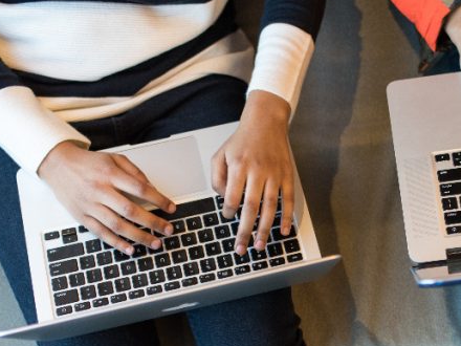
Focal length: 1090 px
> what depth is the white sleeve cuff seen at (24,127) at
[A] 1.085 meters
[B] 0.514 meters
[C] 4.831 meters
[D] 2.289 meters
[A] 1.085 meters
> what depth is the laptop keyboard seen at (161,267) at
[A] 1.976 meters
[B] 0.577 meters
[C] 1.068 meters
[C] 1.068 meters
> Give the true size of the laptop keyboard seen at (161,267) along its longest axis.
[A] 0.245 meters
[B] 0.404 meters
[A] 0.245 meters
